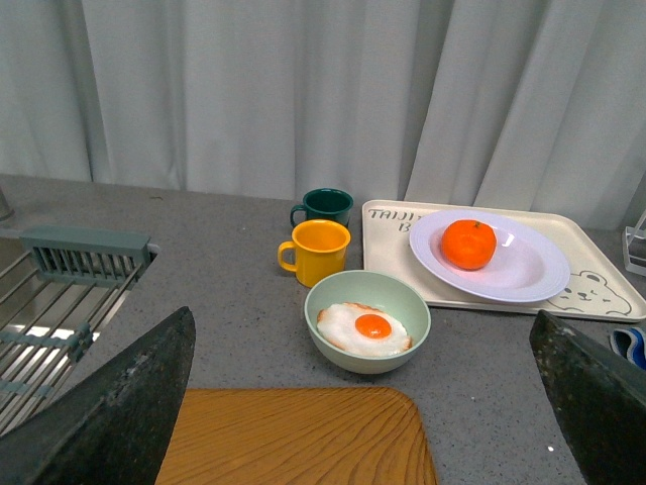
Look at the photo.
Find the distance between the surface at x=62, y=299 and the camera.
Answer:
60.0 centimeters
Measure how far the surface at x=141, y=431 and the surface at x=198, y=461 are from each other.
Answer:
29.8 centimeters
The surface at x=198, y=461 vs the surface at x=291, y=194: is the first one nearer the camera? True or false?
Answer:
true
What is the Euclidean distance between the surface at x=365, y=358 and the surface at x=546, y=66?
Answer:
50.3 centimeters
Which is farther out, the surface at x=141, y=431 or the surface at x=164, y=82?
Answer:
the surface at x=164, y=82
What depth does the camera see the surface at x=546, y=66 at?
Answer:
57.7 centimeters
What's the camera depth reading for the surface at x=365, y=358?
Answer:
38.2 centimeters
